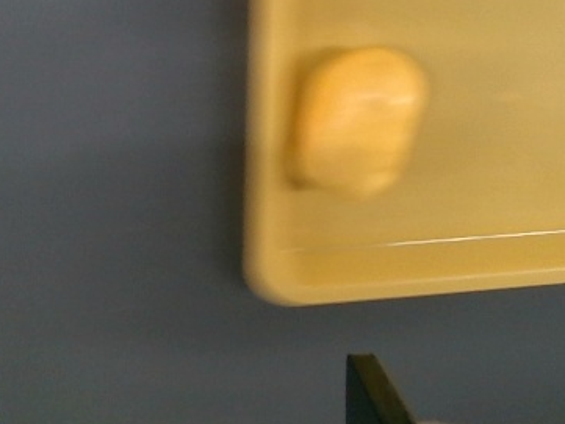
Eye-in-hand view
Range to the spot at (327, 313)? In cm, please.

46.5 cm.

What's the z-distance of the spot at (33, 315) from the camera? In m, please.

0.413 m.

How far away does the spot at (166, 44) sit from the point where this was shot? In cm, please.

33.6 cm.

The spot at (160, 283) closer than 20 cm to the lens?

No.

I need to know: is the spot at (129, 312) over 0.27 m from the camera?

Yes.

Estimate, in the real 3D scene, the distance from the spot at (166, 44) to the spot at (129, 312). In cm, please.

19.5 cm.

